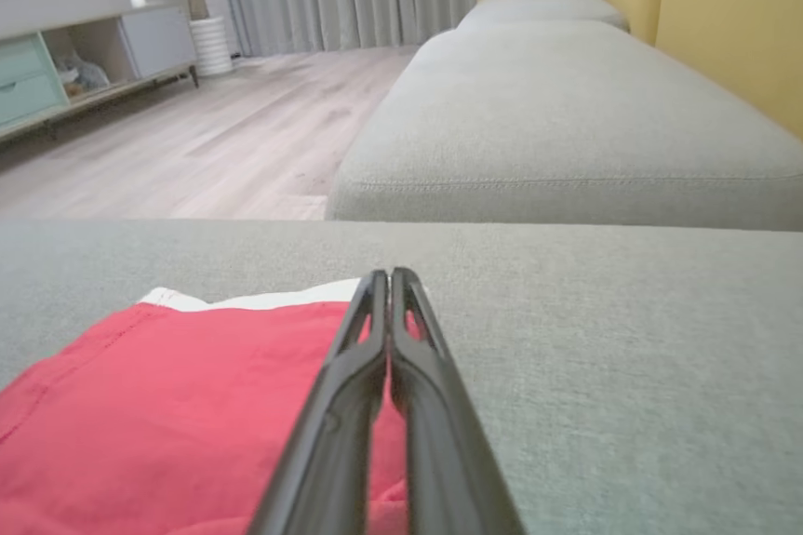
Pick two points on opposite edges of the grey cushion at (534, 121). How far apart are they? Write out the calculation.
Physical size ≈ 50.8 cm
Opposite edges: (370, 118), (782, 128)
Apparent size = sqrt((782 - 370)^2 + (128 - 118)^2) = 412 px
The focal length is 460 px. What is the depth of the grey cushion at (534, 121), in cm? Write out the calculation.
Distance = focal length * physical size / apparent size = 460 * 50.8 / 412 = 56.7 cm
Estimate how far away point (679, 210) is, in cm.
45.6
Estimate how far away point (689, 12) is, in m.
1.004
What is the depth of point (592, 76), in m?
0.692
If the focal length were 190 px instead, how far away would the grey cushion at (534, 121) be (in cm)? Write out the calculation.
Distance = focal length * physical size / apparent size = 190 * 50.8 / 412 = 23.4 cm
